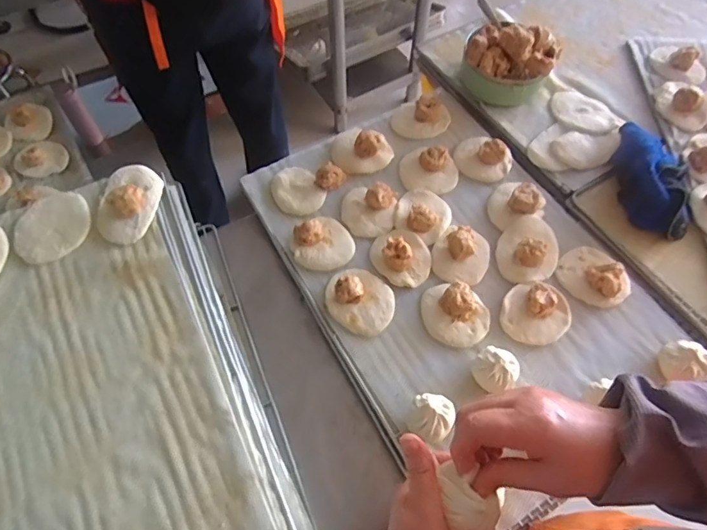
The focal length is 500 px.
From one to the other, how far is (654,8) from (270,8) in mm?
816

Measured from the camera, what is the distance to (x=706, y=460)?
11.80 inches

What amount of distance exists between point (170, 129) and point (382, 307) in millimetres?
810

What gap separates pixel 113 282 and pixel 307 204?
0.950ft

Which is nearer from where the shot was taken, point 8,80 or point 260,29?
point 260,29

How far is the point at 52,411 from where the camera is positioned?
525mm

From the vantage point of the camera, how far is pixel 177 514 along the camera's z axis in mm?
478

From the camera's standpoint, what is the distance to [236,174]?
1747 mm

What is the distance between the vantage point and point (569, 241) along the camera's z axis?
74.1cm

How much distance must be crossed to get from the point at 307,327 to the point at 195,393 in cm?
19.5

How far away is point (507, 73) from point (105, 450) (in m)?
0.767

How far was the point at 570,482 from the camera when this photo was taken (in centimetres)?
33.4

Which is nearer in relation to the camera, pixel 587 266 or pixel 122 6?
pixel 587 266

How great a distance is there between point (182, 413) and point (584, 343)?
19.52 inches

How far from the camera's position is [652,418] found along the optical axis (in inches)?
12.37

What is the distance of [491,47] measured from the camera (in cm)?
77.9

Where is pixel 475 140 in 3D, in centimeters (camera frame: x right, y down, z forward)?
(19.8, -20.3, 81.1)

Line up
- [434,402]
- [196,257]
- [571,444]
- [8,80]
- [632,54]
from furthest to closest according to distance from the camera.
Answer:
[8,80]
[632,54]
[196,257]
[434,402]
[571,444]

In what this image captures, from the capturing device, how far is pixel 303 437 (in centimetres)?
63.3

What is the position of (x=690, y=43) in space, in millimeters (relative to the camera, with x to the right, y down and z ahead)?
(618, -406, 915)

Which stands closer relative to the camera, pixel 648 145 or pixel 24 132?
pixel 648 145

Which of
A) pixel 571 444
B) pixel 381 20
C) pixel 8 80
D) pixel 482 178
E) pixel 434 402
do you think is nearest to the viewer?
pixel 571 444

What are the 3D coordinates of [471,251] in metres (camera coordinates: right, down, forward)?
(0.162, -0.019, 0.685)
